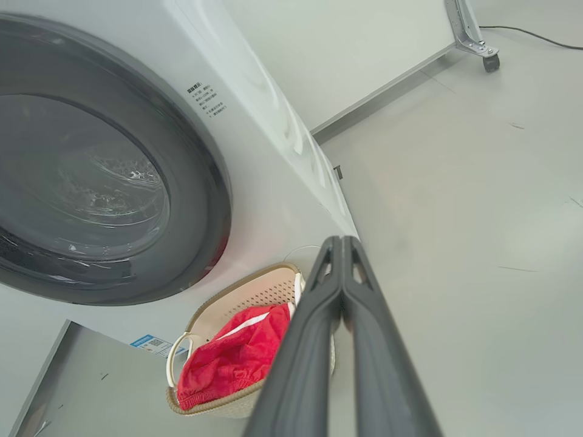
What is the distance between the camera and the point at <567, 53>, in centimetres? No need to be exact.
I'd estimate 64 centimetres.
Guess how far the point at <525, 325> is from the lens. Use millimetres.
I'd say 373 millimetres.
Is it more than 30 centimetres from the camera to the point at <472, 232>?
yes
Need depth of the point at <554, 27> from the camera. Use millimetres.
The camera is 724 millimetres from the point at <554, 27>.
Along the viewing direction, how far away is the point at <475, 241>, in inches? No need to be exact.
Estimated at 20 inches.
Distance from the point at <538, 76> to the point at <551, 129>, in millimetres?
Best guess: 222 millimetres.
